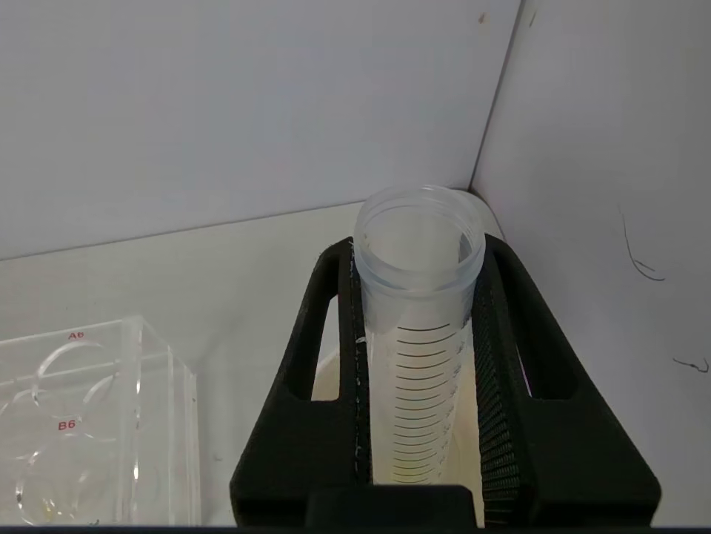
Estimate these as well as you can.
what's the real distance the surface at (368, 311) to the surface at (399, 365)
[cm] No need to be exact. about 2 cm
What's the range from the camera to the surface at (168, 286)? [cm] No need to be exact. about 30 cm
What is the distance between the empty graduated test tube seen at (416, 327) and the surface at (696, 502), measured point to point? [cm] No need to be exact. about 15 cm
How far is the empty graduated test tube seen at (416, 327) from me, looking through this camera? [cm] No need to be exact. about 11 cm
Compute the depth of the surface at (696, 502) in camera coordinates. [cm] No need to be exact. about 18 cm
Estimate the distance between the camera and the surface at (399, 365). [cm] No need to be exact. about 12 cm
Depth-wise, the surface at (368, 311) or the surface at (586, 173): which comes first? the surface at (368, 311)
